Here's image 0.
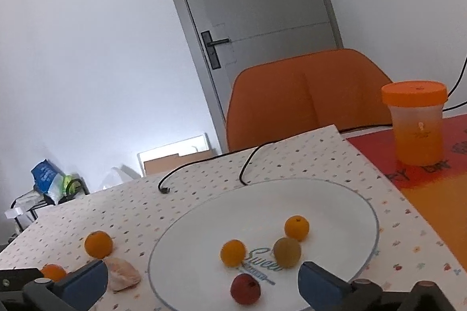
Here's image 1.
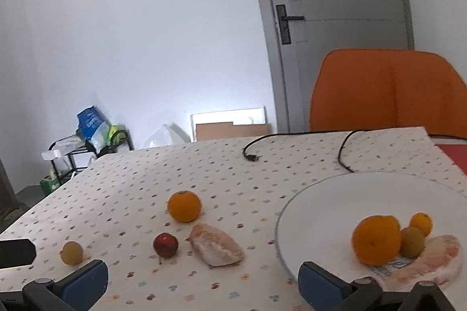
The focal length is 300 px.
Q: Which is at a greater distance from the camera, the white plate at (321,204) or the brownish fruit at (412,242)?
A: white plate
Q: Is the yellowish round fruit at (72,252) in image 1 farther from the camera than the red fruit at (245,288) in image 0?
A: Yep.
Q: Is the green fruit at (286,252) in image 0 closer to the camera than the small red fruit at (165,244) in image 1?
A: Yep.
